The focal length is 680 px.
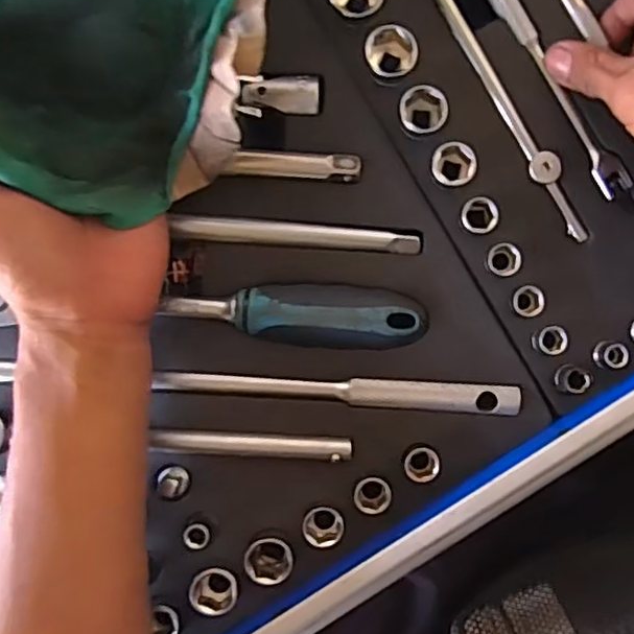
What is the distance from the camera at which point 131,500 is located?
0.336m

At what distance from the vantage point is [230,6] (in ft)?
1.067

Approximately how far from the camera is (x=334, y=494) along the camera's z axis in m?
0.370

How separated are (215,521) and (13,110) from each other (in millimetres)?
227

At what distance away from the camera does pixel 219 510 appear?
383mm

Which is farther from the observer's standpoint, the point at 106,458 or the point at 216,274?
the point at 216,274

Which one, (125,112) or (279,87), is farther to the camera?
(279,87)

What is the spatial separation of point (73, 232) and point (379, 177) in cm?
15.8

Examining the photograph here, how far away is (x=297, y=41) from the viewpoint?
0.380 m

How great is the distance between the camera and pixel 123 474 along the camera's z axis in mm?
335

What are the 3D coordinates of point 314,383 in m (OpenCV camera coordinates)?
(0.000, 0.037, 0.378)

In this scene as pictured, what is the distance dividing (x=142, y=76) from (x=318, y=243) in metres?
0.117

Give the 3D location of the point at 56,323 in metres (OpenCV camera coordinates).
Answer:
(-0.117, 0.003, 0.328)

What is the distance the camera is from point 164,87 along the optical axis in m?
0.339

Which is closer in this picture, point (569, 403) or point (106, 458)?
point (106, 458)

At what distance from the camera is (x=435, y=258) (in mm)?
377

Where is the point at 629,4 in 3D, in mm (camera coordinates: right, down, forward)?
(167, -167, 352)

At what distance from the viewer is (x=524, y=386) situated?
0.367m

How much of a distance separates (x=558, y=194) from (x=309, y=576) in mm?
249

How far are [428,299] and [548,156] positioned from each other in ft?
0.341

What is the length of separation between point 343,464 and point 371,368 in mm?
55
